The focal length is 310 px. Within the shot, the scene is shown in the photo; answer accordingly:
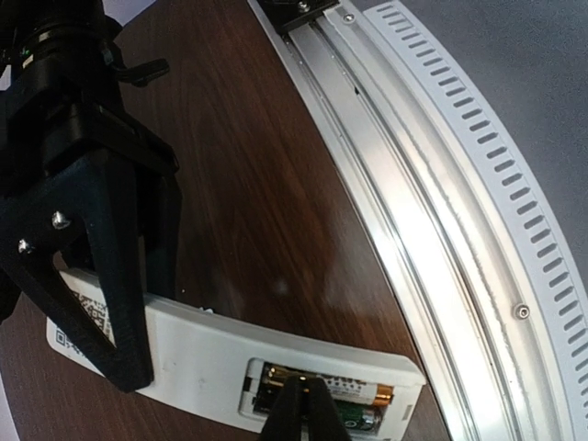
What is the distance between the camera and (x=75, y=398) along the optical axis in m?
0.27

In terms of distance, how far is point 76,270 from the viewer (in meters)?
0.10

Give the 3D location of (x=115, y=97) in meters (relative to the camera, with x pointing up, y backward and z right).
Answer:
(0.056, -0.108, -0.080)

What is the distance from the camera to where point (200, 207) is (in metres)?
0.25

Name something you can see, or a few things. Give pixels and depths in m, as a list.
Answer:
- remote control (203,353): 0.091 m
- brushed aluminium rail (413,211): 0.198 m
- table (267,184): 0.235 m
- batteries (352,407): 0.094 m
- matt white slotted strip (496,165): 0.184 m

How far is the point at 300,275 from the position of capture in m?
0.21

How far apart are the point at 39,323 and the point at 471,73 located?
575 millimetres

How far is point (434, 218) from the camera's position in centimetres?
19.3

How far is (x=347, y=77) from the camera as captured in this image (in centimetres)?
22.9

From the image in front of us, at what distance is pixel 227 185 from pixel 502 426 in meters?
0.28

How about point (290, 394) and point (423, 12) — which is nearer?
point (290, 394)

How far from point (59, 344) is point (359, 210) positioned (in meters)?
0.19

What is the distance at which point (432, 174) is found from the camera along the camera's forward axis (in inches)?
7.77

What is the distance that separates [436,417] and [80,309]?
21.3cm

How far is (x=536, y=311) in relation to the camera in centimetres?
16.0

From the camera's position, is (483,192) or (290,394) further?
(483,192)

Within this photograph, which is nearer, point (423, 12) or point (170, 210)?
point (170, 210)

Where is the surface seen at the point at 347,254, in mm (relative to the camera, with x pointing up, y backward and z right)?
(-17, -207, 31)
